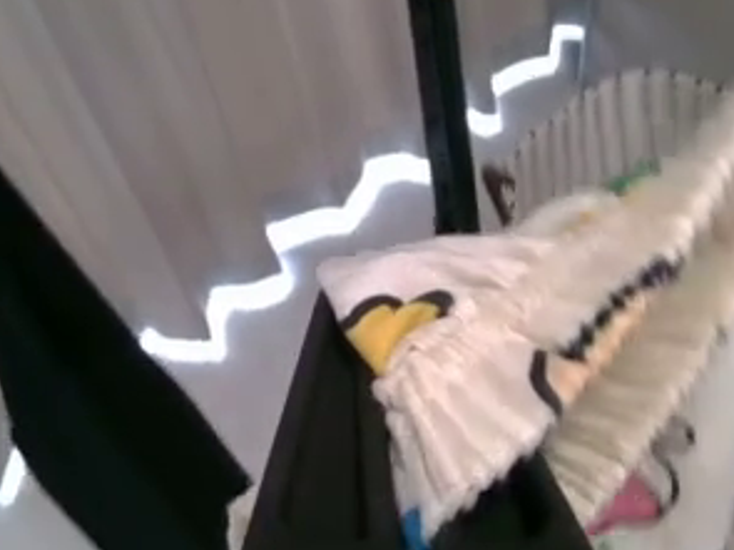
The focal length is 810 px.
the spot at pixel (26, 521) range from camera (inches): 49.0
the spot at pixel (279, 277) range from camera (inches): 60.1
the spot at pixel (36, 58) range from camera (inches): 41.6
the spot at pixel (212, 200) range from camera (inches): 53.1
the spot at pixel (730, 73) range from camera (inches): 61.4
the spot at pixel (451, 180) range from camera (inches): 30.8
